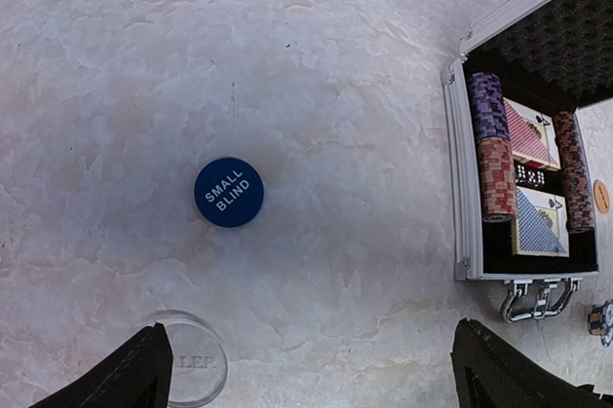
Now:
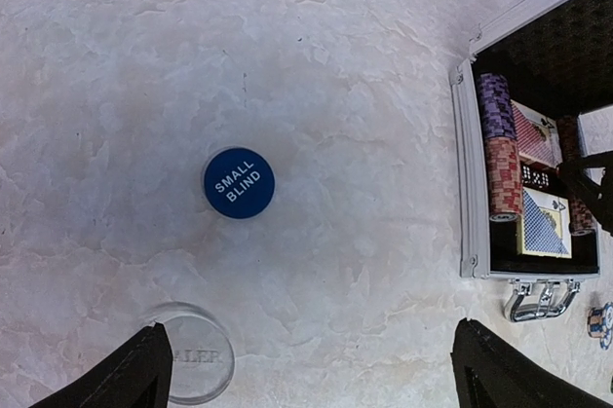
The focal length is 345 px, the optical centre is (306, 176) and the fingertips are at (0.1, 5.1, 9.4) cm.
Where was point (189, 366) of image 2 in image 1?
[184, 372]
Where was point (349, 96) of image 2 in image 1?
[338, 101]
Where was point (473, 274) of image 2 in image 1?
[466, 276]
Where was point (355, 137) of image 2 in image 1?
[344, 142]
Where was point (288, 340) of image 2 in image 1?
[281, 345]
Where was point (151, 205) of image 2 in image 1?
[144, 216]
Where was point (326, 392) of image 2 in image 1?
[320, 396]
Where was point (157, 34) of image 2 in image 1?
[146, 46]
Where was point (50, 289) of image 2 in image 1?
[49, 300]
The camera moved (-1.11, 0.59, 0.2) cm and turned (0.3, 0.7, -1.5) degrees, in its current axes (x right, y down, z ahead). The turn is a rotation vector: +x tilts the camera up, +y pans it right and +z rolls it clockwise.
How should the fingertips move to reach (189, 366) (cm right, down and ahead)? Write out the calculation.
Same point in image 1: (184, 372)
Lens distortion: too large to triangulate
Depth by eye ≈ 18.6 cm
Right of the camera ≈ -7.3 cm
Down from the camera ≈ 12.0 cm
Offset = (right, down, depth) - fingertips = (-7.3, 12.0, 18.6) - (0.1, 5.1, 9.4) = (-7.4, 6.9, 9.2) cm
Between the fingers? no
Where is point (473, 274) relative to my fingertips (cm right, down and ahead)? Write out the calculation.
Same point in image 1: (466, 276)
Lens distortion: too large to triangulate
Depth by eye ≈ 24.6 cm
Right of the camera ≈ 13.3 cm
Down from the camera ≈ 7.8 cm
Offset = (right, down, depth) - fingertips = (13.3, 7.8, 24.6) - (0.1, 5.1, 9.4) = (13.2, 2.7, 15.2) cm
Between the fingers? no
